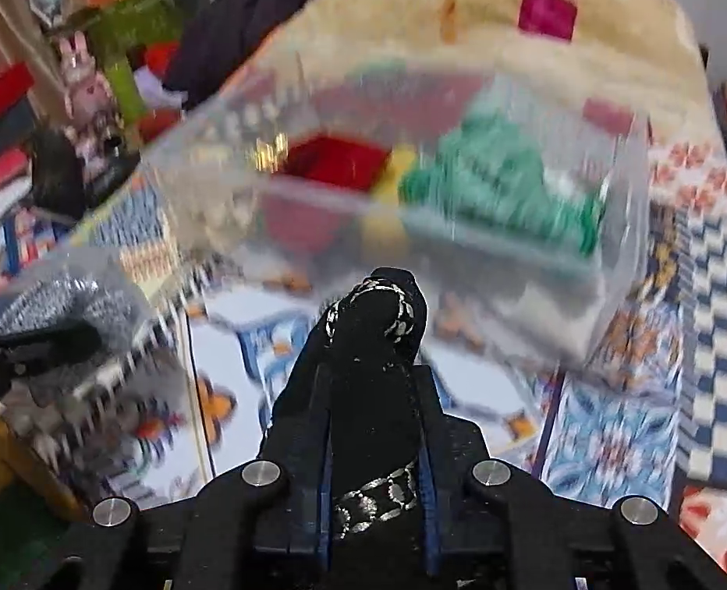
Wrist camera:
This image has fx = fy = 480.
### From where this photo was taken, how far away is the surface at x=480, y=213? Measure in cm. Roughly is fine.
21

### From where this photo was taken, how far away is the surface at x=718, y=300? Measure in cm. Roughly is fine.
23

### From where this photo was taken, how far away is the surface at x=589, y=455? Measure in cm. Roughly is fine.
19

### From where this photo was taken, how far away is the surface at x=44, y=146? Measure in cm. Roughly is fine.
73

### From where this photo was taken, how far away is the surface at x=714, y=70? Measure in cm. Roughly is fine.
114

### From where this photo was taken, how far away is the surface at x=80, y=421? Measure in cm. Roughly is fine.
22

